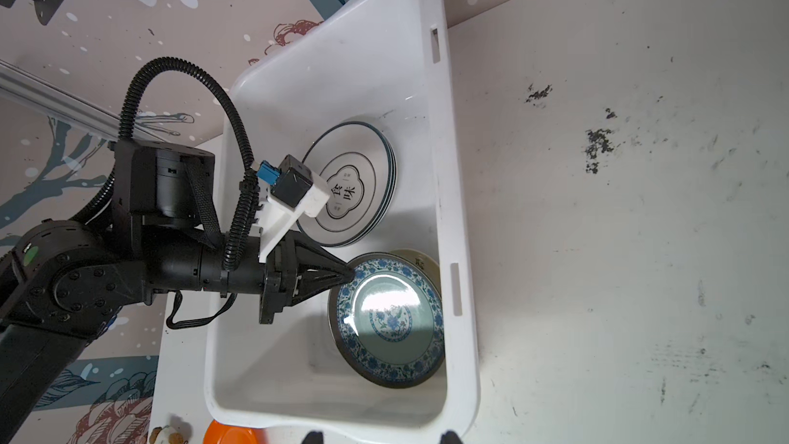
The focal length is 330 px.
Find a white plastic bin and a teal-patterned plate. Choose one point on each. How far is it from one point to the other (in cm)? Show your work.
White plastic bin: at (367, 68), depth ≈ 42.7 cm
Teal-patterned plate: at (383, 311), depth ≈ 37.8 cm
Difference across the image ≈ 29.2 cm
Depth difference = 42.7 − 37.8 = 4.9 cm
Distance = √(difference across the image² + depth difference²) = √(29.2² + 4.9²) = 29.6 cm
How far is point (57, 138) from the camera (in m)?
0.645
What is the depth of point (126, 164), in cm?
25.2
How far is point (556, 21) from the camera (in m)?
0.387
